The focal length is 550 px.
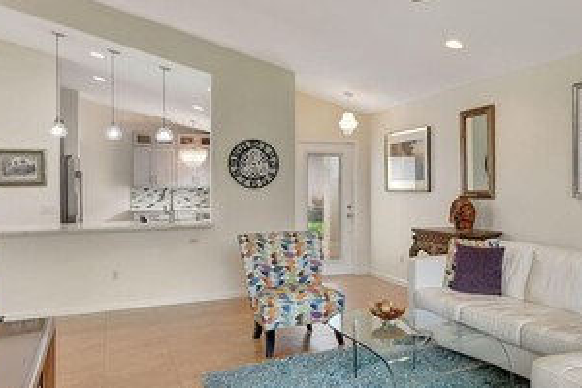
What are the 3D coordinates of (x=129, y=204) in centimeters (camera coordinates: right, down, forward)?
(-282, 16, 1092)

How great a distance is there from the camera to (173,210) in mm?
10703

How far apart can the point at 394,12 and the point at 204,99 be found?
458cm

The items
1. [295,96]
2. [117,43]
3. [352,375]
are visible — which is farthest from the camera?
[295,96]

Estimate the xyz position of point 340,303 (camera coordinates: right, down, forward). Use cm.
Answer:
(46, 94, 478)

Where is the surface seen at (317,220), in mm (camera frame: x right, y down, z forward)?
(446, 377, 8231)

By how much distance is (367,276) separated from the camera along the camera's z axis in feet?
26.4

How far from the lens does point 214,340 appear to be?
201 inches

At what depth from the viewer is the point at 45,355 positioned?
3.02m

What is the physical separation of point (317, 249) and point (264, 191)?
1.48 m

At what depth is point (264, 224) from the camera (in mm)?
6839

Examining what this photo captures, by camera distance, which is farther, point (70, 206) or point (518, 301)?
point (70, 206)

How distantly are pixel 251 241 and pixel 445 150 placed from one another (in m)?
2.49

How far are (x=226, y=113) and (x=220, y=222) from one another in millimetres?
1261

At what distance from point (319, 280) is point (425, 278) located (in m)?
1.13

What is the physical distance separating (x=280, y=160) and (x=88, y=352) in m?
2.91

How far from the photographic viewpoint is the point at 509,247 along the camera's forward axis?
14.8 feet

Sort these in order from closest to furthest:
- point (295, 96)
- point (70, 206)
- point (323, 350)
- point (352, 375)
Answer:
1. point (352, 375)
2. point (323, 350)
3. point (295, 96)
4. point (70, 206)

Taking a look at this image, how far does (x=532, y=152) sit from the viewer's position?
4.78m

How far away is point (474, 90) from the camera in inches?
221

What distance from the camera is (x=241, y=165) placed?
6678mm

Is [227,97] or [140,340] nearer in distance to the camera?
[140,340]

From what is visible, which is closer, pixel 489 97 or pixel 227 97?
pixel 489 97
